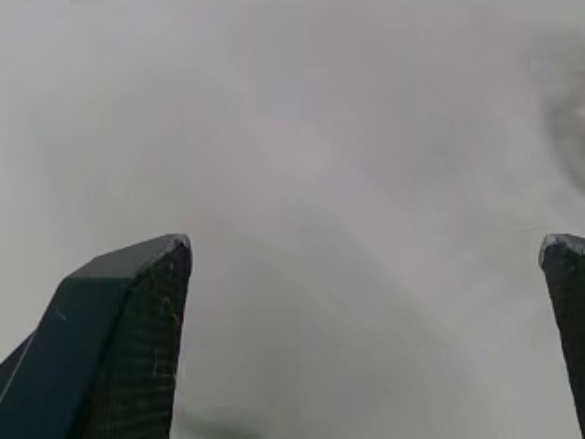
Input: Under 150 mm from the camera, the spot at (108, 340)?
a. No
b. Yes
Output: b
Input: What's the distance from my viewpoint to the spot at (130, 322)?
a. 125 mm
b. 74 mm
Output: b
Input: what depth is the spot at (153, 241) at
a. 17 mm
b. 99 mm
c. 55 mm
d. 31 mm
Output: b
